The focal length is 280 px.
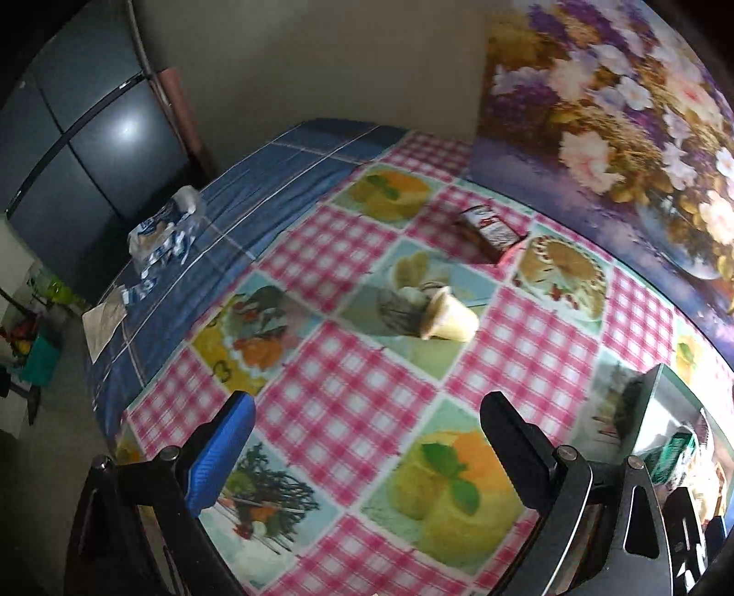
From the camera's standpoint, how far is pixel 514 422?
0.081 meters

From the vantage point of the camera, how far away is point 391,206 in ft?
1.092

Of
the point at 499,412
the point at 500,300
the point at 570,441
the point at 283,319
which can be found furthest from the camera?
the point at 283,319

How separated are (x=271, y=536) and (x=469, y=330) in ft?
0.788

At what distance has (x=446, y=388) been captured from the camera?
0.716 ft

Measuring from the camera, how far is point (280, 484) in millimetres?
195

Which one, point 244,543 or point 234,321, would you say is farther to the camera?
point 234,321

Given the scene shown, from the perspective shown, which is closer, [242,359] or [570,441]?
[570,441]

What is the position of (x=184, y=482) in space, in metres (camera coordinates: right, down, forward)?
(-0.049, 0.045, 0.054)

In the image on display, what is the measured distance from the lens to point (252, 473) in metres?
0.201

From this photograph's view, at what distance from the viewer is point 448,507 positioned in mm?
170

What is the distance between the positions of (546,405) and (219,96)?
4.018 ft

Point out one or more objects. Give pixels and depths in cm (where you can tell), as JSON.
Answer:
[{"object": "pale yellow jelly cup", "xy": [447, 317], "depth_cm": 20.4}, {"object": "paper", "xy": [103, 321]}, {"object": "small brown snack packet", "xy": [491, 229], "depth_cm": 26.1}, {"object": "blue-and-white wrapper", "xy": [161, 234]}]

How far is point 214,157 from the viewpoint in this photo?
106.2 cm

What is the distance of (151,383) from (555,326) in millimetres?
446

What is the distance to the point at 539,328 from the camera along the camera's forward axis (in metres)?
0.228

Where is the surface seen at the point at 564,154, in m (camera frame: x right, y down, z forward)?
(0.232, -0.189, 0.229)

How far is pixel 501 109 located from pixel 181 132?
1382mm
